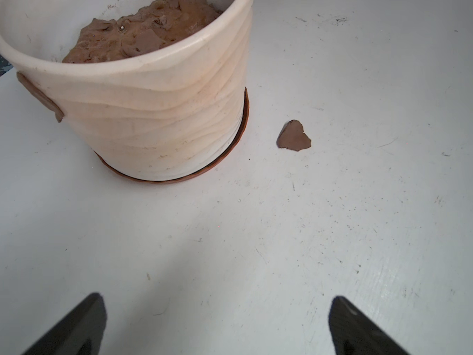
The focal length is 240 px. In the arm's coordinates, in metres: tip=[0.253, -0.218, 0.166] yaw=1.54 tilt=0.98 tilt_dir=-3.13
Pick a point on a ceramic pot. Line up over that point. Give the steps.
Ceramic pot: at (153, 109)
Going straight down, the gripper lands at: (228, 309)
Gap right in the image ≈ -0.045 m
Gap up in the image ≈ 0.111 m
Image right, in the arm's axes = (cos(yaw), sin(yaw)) = (cos(1.54), sin(1.54)) = (0.031, 1.000)
Image up, in the arm's axes = (-sin(yaw), cos(yaw)) = (-1.000, 0.031)
Move = gap right · image right + gap up · image up = -0.045 · (0.031, 1.000) + 0.111 · (-1.000, 0.031) = (-0.112, -0.042) m
New position = tip + move = (0.253, -0.218) + (-0.112, -0.042) = (0.141, -0.260) m
Length of the move = √((-0.112)² + (-0.042)²) = 0.120 m
Lined up before the move (within 0.02 m)? 0.120 ≥ 0.02, so no
